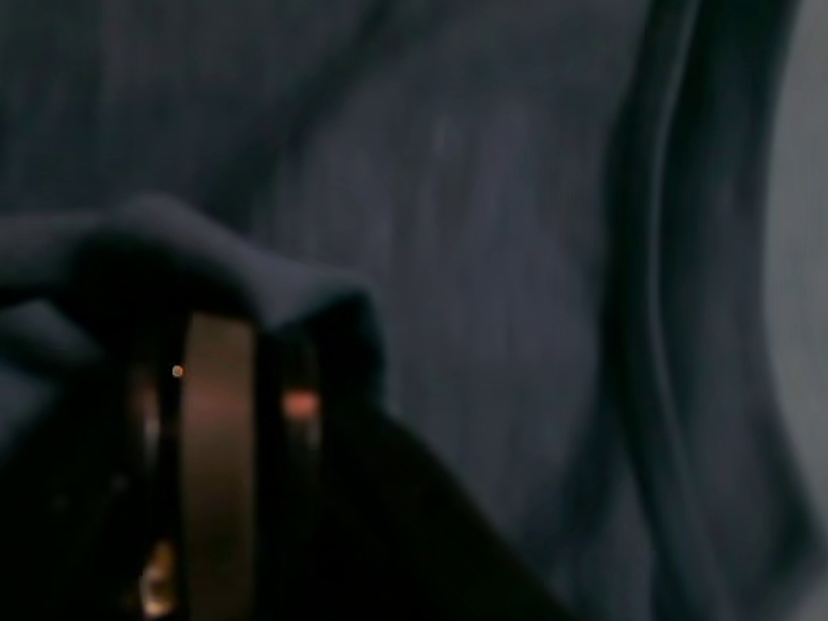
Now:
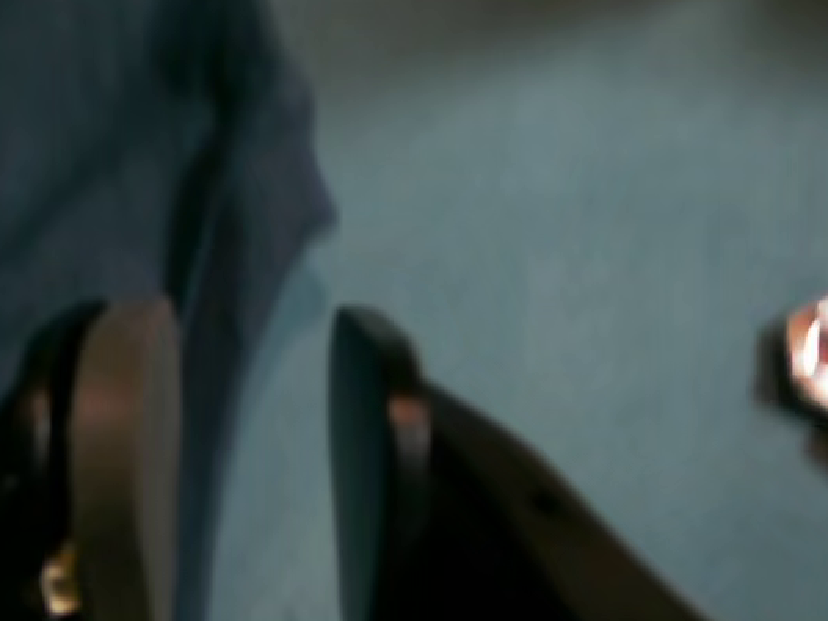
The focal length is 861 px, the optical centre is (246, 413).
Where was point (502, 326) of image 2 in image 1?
out of view
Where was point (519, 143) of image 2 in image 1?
out of view
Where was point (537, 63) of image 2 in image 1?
out of view
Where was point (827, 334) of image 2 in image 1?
out of view
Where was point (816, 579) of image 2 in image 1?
out of view
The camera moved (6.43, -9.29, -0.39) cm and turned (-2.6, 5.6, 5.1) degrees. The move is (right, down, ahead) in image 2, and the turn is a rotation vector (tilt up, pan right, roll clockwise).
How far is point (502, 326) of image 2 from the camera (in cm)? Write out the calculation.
Match in image 1: out of view, so can't triangulate
Depth ≈ 17.6 cm
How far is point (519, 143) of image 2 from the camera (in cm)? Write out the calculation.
Match in image 1: out of view, so can't triangulate
Depth ≈ 17.9 cm
